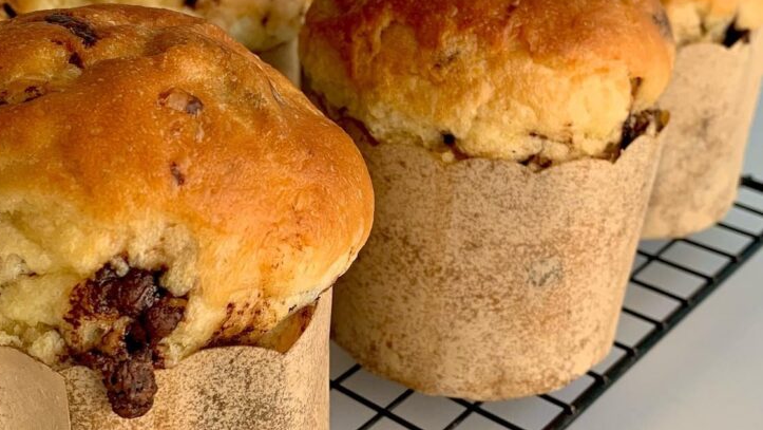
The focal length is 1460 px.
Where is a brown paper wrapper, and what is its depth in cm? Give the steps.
Pixel: (491, 267)
Edge pixels: (332, 324), (643, 217)
Size in pixels = √((643 - 332)² + (324 - 217)²) = 329 px
True size ≈ 7.1 cm
Distance = focal length × true size / size in pixels = 1460 × 7.1 / 329 = 31.5 cm
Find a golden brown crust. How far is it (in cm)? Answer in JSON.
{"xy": [119, 179], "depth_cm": 24.3}
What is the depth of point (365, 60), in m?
0.309
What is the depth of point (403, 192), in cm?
31.1
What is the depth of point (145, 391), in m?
0.246
